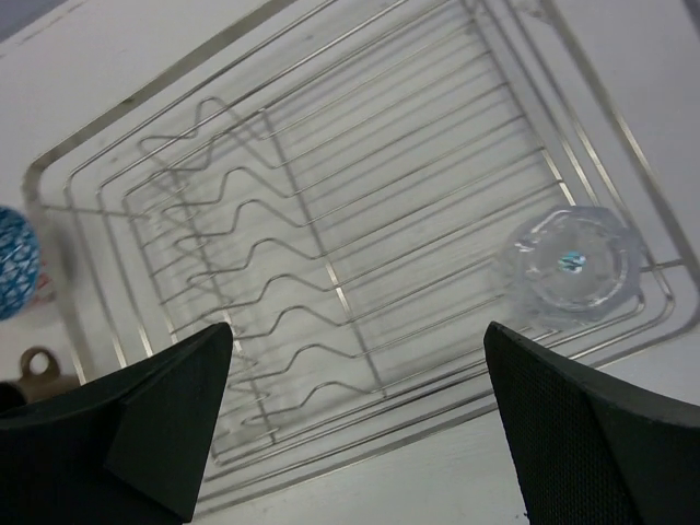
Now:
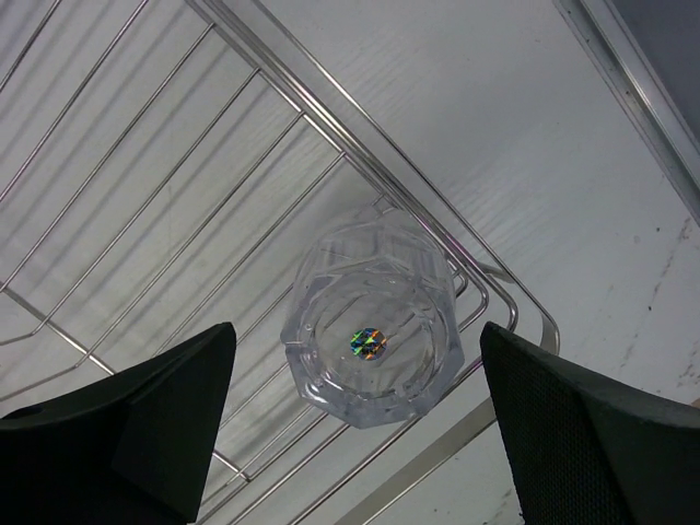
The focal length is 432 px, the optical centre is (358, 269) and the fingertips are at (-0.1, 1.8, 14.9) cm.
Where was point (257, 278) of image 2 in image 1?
[465, 246]
